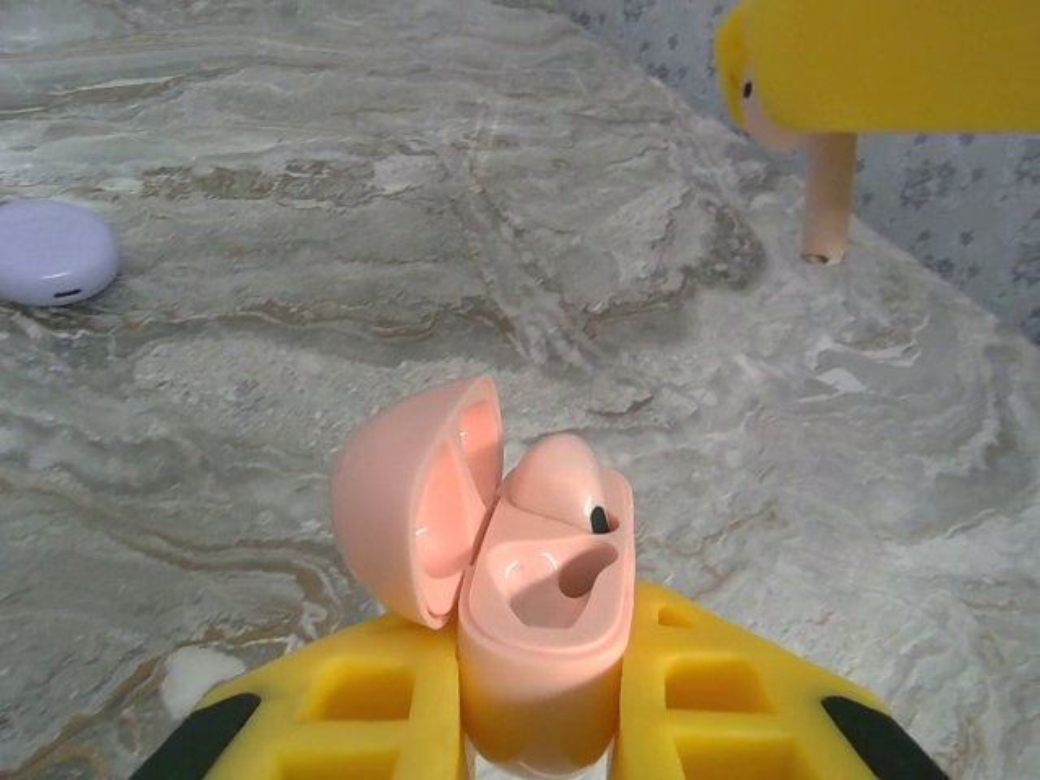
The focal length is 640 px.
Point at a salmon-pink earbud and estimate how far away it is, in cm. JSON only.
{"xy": [554, 483], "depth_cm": 8.9}
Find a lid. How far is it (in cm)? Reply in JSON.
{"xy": [416, 478], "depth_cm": 6.9}
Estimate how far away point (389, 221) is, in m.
0.346
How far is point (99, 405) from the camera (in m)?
0.228
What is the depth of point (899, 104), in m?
0.064
